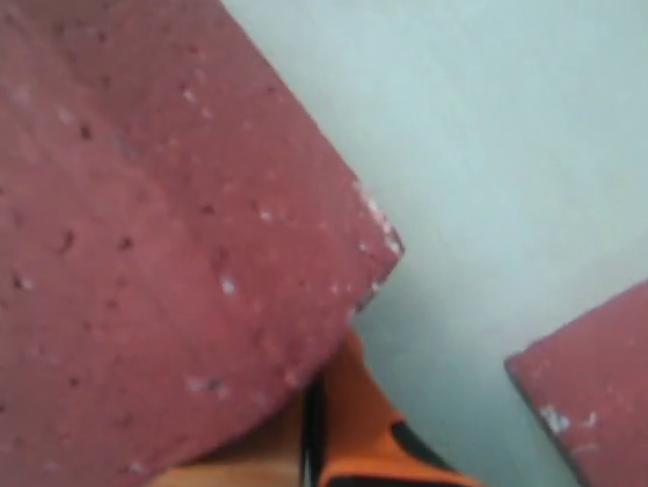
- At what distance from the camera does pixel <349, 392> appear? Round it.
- 9 cm
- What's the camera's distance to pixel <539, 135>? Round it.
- 18 cm
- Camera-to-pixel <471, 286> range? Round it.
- 18 cm
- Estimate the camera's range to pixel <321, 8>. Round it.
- 18 cm
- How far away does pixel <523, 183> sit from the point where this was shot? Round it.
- 18 cm
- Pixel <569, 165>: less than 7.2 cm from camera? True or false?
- false
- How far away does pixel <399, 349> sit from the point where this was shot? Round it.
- 18 cm
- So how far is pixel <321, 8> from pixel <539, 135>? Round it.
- 8 cm
